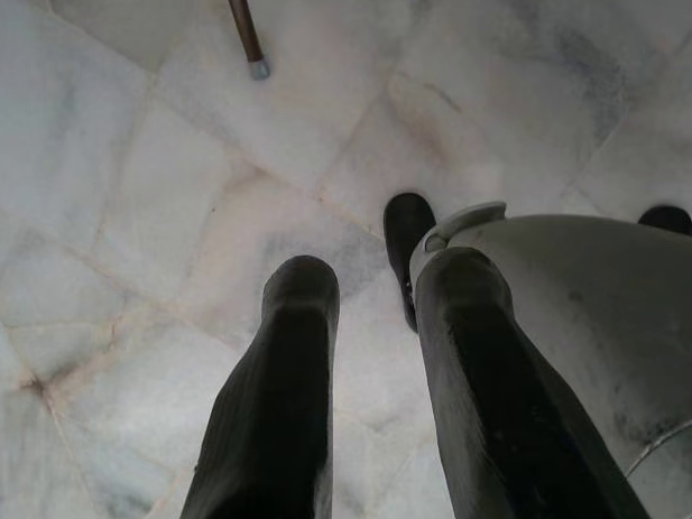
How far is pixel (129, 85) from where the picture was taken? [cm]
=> Pixel (129, 85) sits 59.4 cm from the camera.
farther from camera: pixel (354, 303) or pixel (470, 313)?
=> Between pixel (354, 303) and pixel (470, 313), the more distant from the lens is pixel (354, 303).
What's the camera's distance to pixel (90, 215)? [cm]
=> Pixel (90, 215) lies at roughly 61.8 cm from the camera.
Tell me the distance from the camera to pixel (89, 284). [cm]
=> The range from the camera to pixel (89, 284) is 63.2 cm.
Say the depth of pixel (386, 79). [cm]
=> The estimated depth of pixel (386, 79) from the camera is 57.5 cm.
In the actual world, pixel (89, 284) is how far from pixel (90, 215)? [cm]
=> Straight-line distance, pixel (89, 284) to pixel (90, 215): 9.5 cm.
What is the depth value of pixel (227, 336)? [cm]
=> The distance from the camera to pixel (227, 336) comes out to 62.6 cm.
